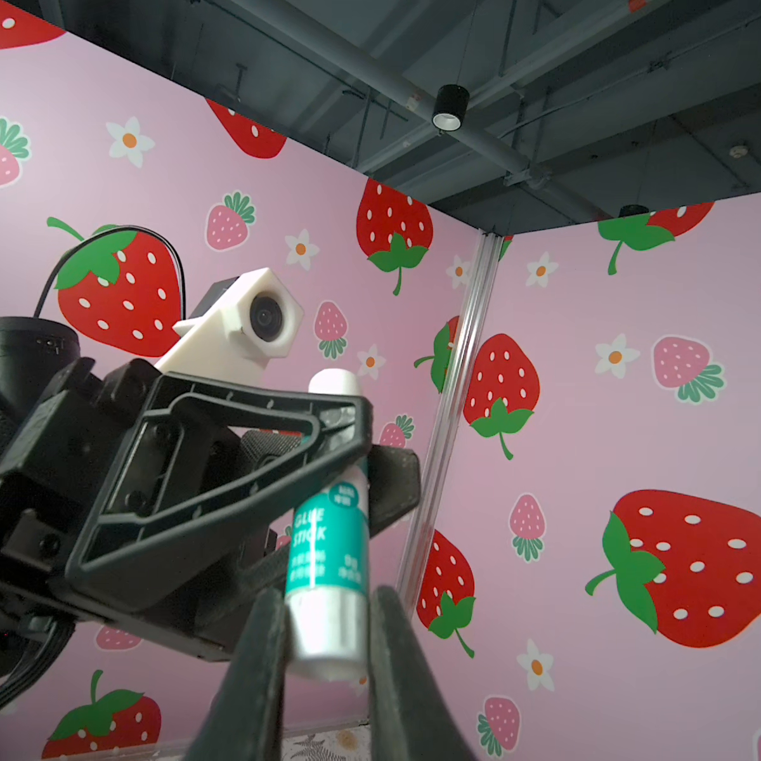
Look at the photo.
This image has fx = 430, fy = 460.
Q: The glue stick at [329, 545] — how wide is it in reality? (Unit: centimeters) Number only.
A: 1.7
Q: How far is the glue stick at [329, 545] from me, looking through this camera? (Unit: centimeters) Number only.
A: 9.4
